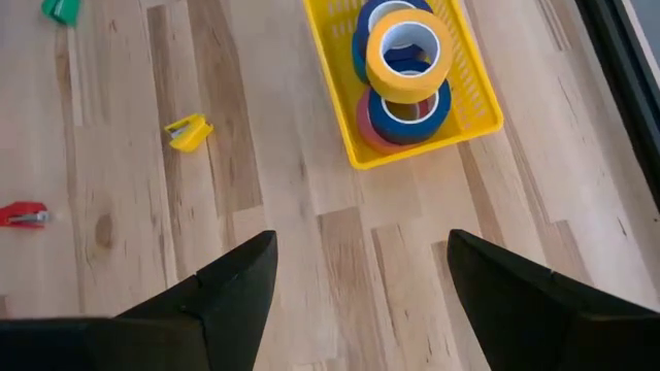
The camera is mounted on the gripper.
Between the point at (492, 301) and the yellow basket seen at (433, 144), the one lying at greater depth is the yellow basket seen at (433, 144).
